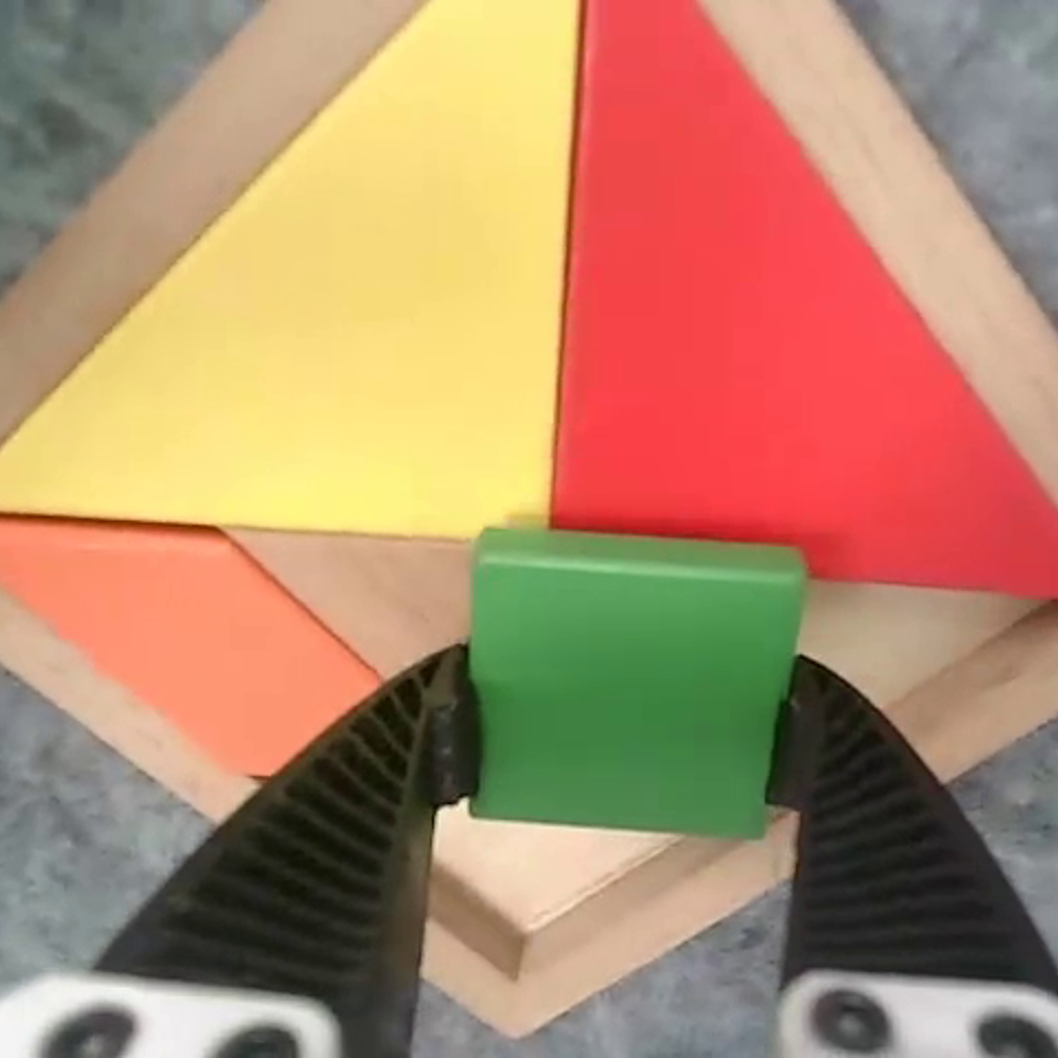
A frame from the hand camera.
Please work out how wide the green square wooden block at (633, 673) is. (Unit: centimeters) 4.0 centimeters
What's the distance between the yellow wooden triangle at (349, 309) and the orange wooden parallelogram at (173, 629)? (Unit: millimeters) 52 millimeters
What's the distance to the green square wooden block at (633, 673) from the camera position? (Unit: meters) 0.126 meters
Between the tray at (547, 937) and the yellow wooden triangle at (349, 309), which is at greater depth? the tray
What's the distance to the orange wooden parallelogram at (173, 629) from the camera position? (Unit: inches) 5.4 inches
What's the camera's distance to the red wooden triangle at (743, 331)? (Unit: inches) 4.7 inches
